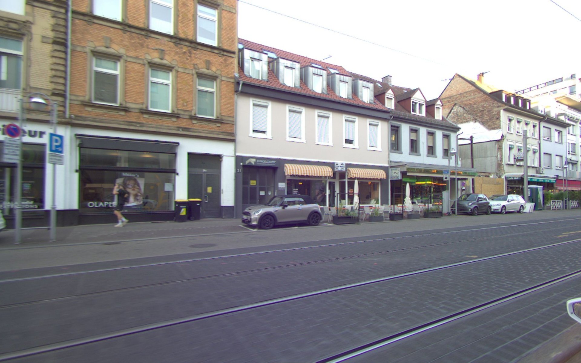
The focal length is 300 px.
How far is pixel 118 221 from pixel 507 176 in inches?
1456

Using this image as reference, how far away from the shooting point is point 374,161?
874 inches

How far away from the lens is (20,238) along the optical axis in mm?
9202

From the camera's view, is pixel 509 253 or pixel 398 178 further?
pixel 398 178

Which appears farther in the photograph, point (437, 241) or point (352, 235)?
point (352, 235)

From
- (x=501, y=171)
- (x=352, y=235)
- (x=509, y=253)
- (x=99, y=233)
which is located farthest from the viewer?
(x=501, y=171)

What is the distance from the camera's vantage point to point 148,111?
47.1 feet

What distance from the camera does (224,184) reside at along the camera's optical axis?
53.6 feet

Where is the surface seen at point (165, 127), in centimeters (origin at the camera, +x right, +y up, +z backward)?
(-619, 264, -1456)

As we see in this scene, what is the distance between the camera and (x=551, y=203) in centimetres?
2971

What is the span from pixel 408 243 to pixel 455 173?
2021 cm

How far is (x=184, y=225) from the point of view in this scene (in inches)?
501

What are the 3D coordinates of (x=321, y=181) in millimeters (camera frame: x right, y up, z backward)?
(1913, 132, -19857)

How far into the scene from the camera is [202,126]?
15.7 metres

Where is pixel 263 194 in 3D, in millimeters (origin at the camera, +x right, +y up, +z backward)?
(-1975, -668, -19825)

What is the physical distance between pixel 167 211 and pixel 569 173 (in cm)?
4717

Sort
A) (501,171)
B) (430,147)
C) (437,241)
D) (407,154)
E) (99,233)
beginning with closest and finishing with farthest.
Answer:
1. (437,241)
2. (99,233)
3. (407,154)
4. (430,147)
5. (501,171)

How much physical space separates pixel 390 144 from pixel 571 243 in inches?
726

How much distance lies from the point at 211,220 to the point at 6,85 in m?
9.57

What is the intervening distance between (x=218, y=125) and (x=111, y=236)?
801 centimetres

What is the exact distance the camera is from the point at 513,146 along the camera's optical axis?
33.6 metres

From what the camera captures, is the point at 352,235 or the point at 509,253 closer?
the point at 509,253

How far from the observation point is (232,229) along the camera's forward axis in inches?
469
